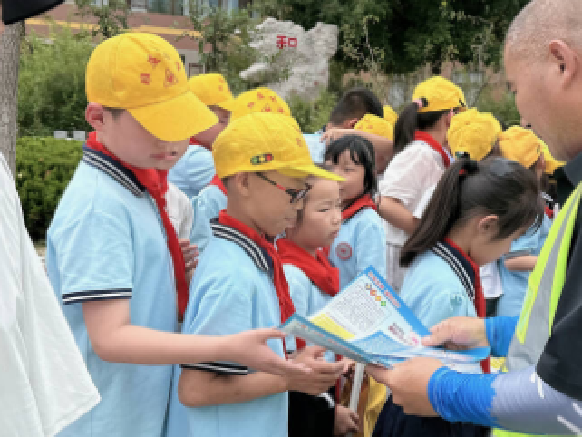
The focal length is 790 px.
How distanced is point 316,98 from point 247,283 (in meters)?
21.2

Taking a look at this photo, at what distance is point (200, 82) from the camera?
504 centimetres

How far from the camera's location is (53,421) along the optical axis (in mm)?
1465

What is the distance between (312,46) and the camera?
23675mm

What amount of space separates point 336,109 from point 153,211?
150 inches

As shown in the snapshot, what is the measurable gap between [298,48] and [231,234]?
71.6 ft

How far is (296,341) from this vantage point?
2.48 metres

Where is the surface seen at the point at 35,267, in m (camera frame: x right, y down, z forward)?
(-0.46, 0.09, 1.44)

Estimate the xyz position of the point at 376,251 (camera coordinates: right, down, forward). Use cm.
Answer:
(42, 16, 390)

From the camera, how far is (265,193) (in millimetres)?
2339

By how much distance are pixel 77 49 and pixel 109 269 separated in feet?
64.1

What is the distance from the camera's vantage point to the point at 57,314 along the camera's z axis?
1.49 m

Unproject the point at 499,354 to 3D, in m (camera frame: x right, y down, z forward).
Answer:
(0.67, 0.43, 2.49)

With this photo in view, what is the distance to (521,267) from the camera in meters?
4.17

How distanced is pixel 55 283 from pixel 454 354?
1088 millimetres

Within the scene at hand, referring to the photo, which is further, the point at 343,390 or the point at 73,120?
the point at 73,120

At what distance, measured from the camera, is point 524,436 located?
160cm

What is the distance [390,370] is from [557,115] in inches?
28.9

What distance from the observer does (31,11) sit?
1.67 metres

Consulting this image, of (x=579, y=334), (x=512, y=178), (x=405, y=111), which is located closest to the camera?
(x=579, y=334)

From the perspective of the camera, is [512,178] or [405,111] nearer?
[512,178]

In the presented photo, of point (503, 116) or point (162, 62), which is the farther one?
point (503, 116)

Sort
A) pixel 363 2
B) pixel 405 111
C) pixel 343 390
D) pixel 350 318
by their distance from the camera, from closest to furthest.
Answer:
pixel 350 318 < pixel 343 390 < pixel 405 111 < pixel 363 2
